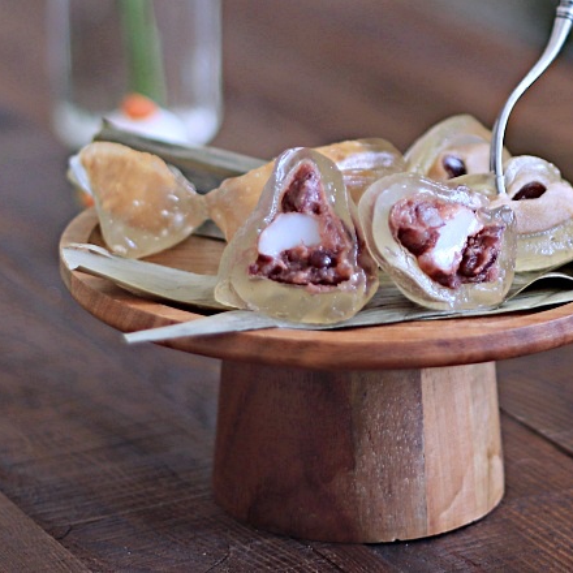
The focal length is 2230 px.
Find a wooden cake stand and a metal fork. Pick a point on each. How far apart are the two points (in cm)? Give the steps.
Wooden cake stand: pixel (353, 408), depth ≈ 66.2 cm
Metal fork: pixel (565, 7), depth ≈ 76.1 cm
Offset in the image plane ≈ 14.1 cm
Depth offset = 76.1 - 66.2 = 9.9 cm
Distance = √(offset in the image plane² + depth offset²) = √(14.1² + 9.9²) = 17.2 cm
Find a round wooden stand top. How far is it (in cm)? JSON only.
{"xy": [347, 340], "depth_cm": 61.4}
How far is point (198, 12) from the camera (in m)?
1.005
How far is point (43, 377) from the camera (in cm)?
77.1
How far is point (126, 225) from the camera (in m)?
0.690
